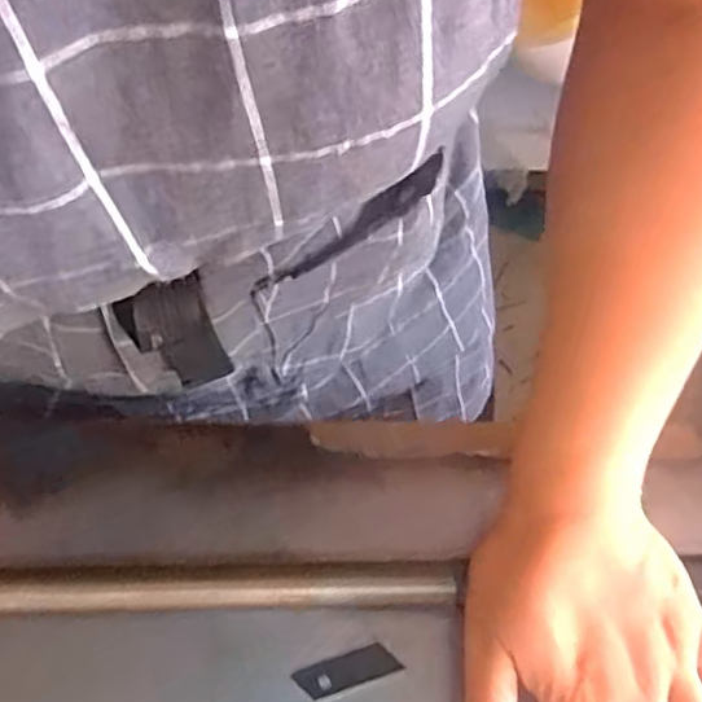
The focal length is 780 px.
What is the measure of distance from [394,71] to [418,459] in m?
0.244

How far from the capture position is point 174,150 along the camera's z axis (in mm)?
181

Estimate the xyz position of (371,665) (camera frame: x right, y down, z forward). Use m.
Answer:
(0.009, 0.142, 0.339)

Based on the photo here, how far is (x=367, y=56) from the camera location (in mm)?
166

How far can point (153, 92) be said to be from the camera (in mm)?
169

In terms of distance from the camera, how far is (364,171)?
0.651 ft

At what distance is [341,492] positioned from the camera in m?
0.377

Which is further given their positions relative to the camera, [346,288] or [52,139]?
[346,288]

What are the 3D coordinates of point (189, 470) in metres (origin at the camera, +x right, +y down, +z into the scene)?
(-0.078, 0.059, 0.381)

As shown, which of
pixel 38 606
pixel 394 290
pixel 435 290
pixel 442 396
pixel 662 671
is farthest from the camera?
pixel 442 396

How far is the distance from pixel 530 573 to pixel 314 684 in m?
0.116

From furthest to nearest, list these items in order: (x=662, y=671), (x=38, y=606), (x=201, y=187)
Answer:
(x=38, y=606) → (x=662, y=671) → (x=201, y=187)

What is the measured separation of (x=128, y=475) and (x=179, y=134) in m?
0.240

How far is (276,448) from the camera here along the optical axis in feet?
1.264

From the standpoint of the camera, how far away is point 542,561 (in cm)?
29.2

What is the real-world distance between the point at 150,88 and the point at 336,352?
0.296 meters

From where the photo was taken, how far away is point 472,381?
63.3 centimetres

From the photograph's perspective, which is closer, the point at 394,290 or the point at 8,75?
the point at 8,75

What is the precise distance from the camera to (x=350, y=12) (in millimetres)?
158

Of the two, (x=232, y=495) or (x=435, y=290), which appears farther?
(x=435, y=290)

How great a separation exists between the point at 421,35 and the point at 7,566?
0.299 m

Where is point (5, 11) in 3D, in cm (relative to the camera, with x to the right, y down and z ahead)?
(-5.9, -5.8, 14.6)

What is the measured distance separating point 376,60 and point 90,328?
0.678 ft
